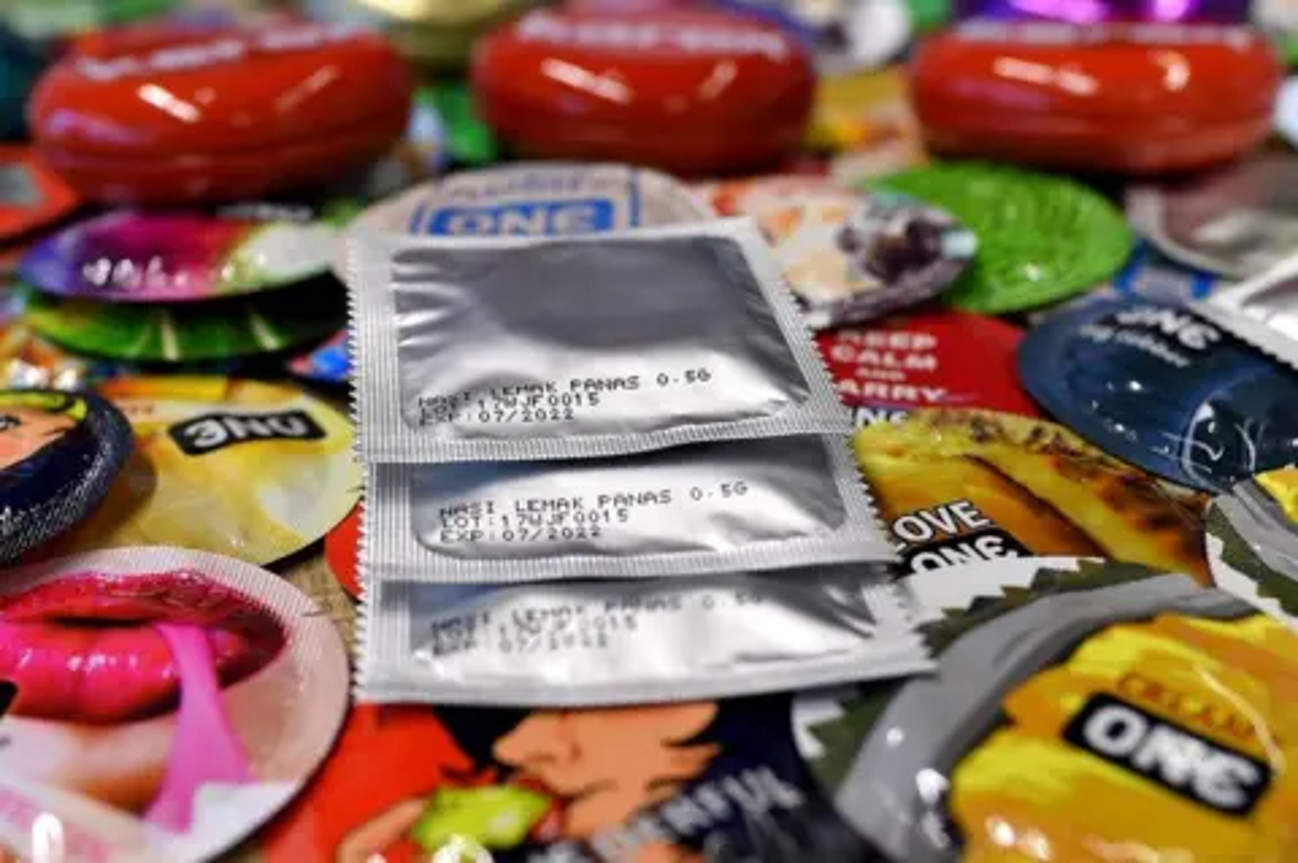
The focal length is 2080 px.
> Distance of the point at <1004, 558> from the lens in mm? Number only.
246
> What's the distance from my viewpoint to the yellow condom wrapper located at <225, 469> in mm? Number only.
268
> which one is more distant the red round condom tin located at <220, 112> or the round foil condom located at <1020, 496>
red round condom tin
> What is the depth value of the stack of condom packets in mm? Number only.
247
> Find how much deeper the point at <325, 85> is than the point at <1280, 726> in this image. Report lengths in mm. Number only.
111
> How distant is the round foil condom located at <1020, 496> from the silver foil condom packet located at <634, 637> in mm? Number only.
57
